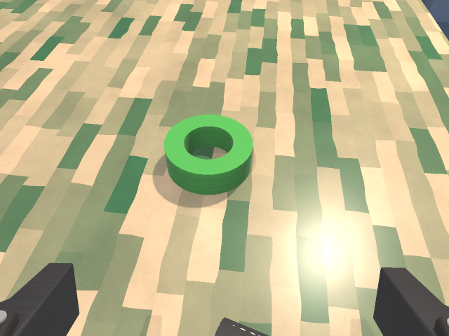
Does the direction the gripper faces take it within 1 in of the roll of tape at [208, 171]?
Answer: yes
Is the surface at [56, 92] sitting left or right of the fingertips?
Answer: left
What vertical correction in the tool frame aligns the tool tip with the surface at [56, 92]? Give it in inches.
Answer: up 1.5 in
